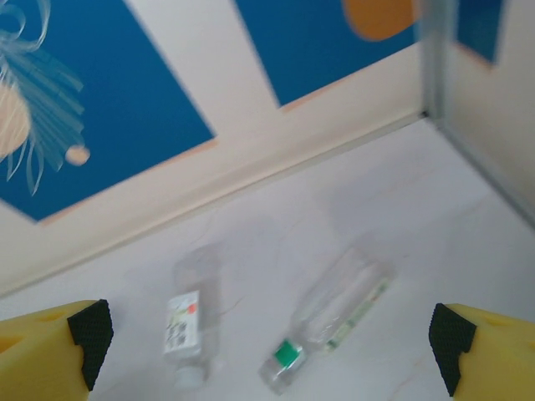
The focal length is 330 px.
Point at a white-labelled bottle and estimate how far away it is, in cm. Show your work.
Location: (329, 311)
Edges: (267, 384), (374, 259)
Apparent span = √((374 − 267)² + (384 − 259)²) = 165 px
True span ≈ 22.4 cm
Distance = focal length × true span ÷ apparent span = 330 × 22.4 ÷ 165 = 44.8 cm
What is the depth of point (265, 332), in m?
0.475
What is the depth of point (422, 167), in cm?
54.2
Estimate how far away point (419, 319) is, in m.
0.410
